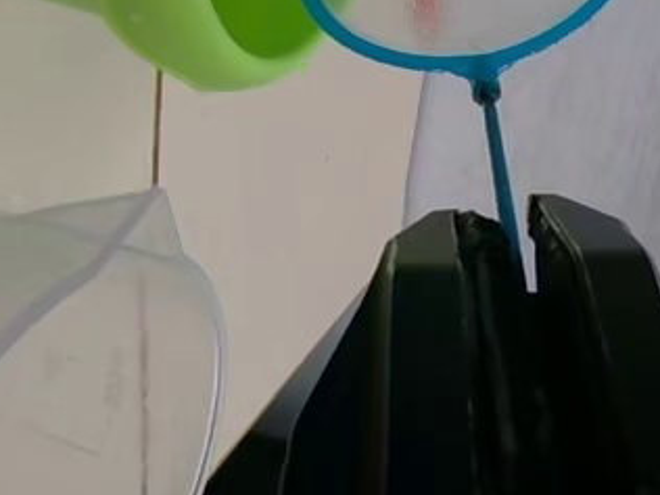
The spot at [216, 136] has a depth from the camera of 14 in.
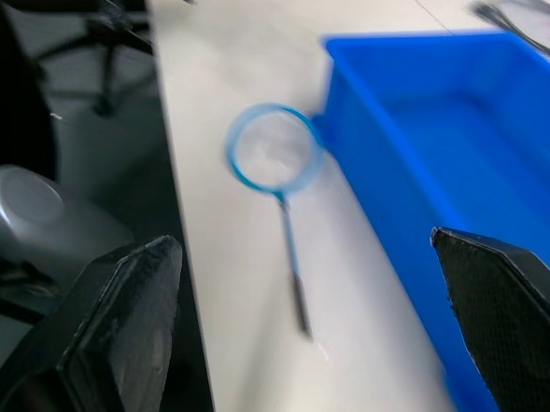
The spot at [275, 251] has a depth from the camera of 10 in.
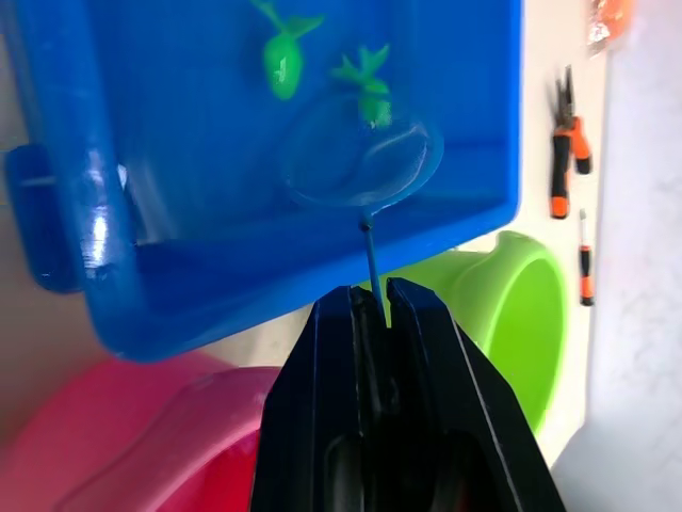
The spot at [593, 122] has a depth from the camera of 21 in.
